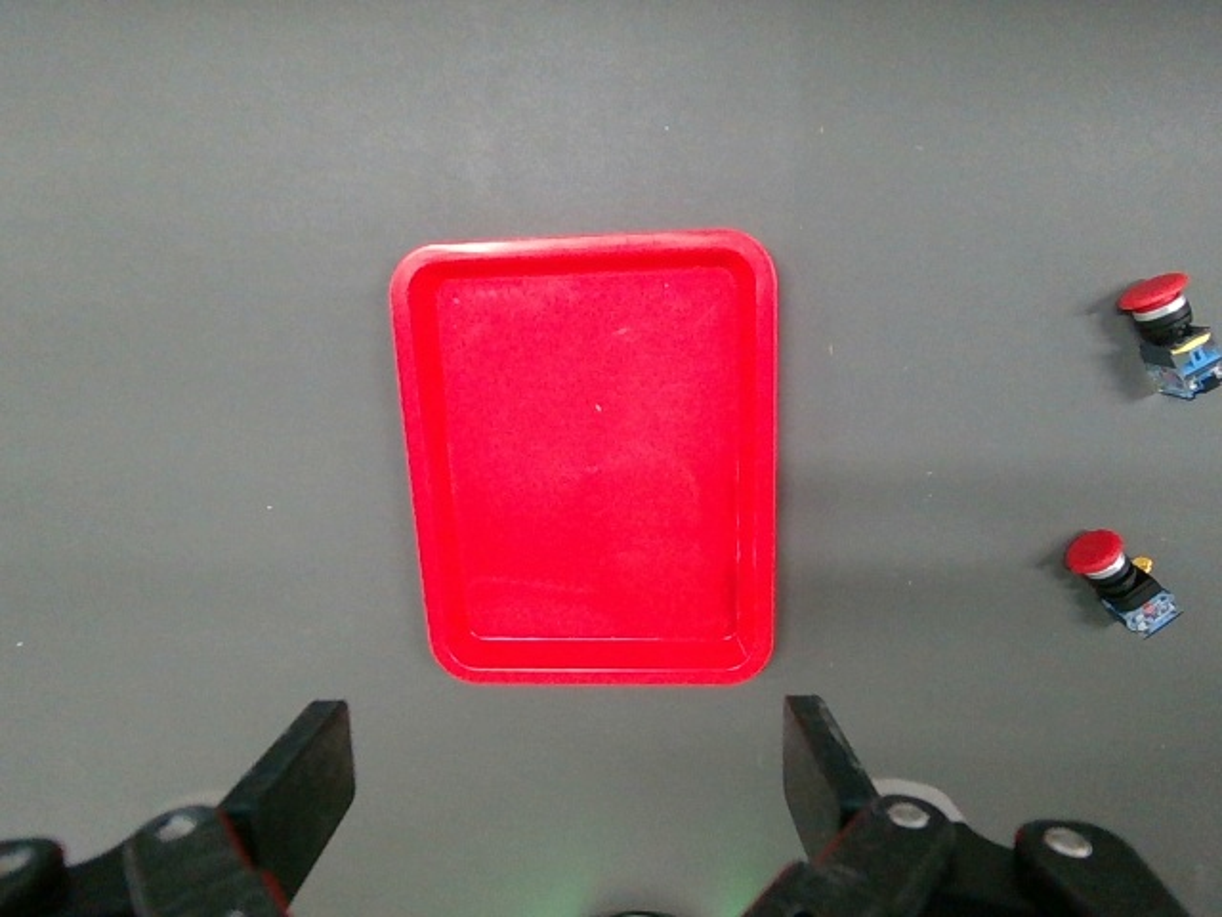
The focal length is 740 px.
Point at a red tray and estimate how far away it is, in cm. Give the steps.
Pixel: (587, 381)
Endpoints: (583, 237), (583, 681)
Size in the image = 681 - 237 = 444 px
True size ≈ 32.9 cm
Depth = focal length × true size / size in the image = 740 × 32.9 / 444 = 54.8 cm
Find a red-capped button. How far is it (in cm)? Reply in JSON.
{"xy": [1093, 553], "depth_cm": 51.9}
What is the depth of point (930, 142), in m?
0.483
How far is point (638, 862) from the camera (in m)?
0.638
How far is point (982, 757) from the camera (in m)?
0.585
